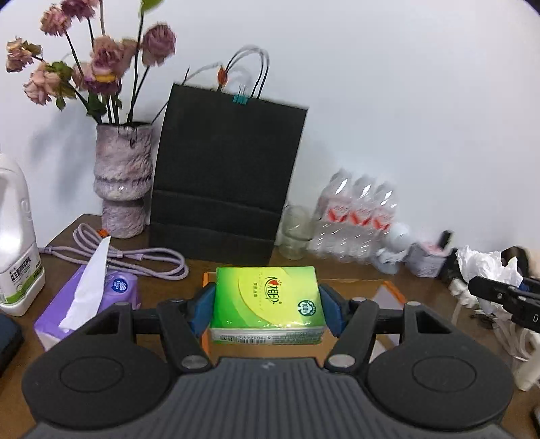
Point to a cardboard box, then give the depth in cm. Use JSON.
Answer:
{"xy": [354, 287], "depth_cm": 42.7}

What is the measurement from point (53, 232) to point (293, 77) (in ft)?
2.638

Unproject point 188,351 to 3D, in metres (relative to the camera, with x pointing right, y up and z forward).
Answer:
(-0.023, -0.036, 0.064)

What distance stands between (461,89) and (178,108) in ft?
2.452

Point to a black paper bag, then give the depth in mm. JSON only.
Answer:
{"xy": [226, 176], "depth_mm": 449}

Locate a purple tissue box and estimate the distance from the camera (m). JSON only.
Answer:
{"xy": [91, 304], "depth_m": 0.213}

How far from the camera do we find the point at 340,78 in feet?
1.579

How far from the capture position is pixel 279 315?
12.6 cm

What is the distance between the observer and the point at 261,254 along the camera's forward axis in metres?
0.519

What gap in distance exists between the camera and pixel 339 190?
560 mm

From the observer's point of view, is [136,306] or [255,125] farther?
[255,125]

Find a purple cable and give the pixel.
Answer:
[135, 257]

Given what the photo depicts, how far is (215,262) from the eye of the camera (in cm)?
50.6

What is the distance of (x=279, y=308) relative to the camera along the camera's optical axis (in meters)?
0.129

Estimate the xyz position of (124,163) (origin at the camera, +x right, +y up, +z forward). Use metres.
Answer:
(-0.272, 0.117, 0.409)

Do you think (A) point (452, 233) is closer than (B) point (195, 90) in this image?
No

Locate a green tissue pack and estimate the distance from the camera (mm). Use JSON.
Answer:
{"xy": [267, 297], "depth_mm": 132}

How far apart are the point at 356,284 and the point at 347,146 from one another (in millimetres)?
320

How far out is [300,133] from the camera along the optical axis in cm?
42.6

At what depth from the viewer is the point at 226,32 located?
418 mm

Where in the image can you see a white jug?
(17, 243)

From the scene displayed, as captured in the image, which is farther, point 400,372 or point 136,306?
point 136,306

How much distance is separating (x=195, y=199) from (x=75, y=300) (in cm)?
29.2
